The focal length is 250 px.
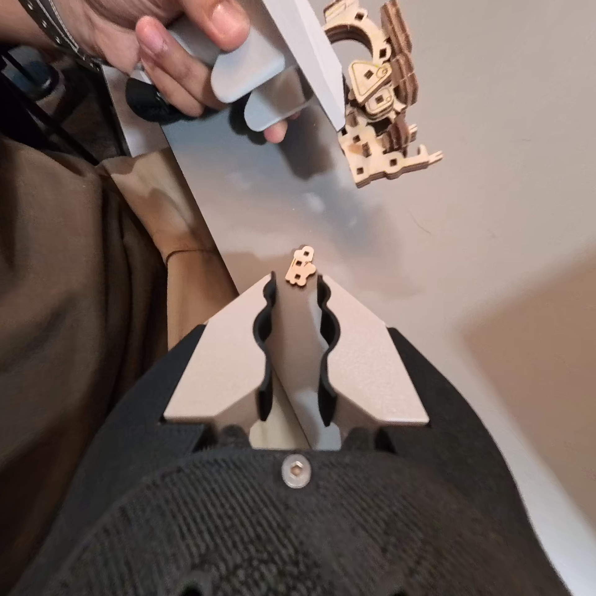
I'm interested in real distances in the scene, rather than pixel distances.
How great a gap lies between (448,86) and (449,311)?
174 millimetres

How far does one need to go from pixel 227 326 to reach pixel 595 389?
18.7cm

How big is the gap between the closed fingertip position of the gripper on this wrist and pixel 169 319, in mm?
131

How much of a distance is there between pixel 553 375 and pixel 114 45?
12.78 inches

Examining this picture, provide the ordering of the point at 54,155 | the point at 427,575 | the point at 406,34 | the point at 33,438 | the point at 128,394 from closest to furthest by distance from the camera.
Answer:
the point at 427,575
the point at 128,394
the point at 406,34
the point at 33,438
the point at 54,155

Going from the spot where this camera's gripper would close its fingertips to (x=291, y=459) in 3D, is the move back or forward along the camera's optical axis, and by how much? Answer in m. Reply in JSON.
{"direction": "back", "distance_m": 0.101}

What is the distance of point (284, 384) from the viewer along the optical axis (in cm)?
14.3

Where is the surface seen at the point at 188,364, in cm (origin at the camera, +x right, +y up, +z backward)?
(-3.4, -2.1, -7.8)

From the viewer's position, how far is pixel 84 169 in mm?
220

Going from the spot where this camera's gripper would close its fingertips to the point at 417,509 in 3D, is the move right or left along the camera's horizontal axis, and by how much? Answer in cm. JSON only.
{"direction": "right", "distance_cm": 2.1}

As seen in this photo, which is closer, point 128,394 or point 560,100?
point 128,394

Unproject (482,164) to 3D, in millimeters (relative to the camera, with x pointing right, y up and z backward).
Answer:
(125, 90, -169)

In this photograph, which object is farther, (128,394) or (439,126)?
(439,126)

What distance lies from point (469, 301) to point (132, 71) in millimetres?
265

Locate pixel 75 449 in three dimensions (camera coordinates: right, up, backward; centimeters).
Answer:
(-14.2, -9.7, -16.0)

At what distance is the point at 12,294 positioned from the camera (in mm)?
138

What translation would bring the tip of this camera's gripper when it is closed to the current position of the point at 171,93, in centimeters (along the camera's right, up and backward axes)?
(-8.1, 11.6, -0.7)

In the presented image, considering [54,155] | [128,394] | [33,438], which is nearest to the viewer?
[128,394]

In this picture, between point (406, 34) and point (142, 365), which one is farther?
point (142, 365)

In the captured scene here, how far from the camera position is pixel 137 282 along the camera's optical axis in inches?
8.19

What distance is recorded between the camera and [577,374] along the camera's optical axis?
0.433ft

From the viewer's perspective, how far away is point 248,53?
0.410 ft

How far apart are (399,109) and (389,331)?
0.335 ft

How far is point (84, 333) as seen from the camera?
162 millimetres

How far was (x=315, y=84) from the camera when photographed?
0.376ft

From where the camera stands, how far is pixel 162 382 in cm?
7.2

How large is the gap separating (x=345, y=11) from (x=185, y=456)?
0.624 ft
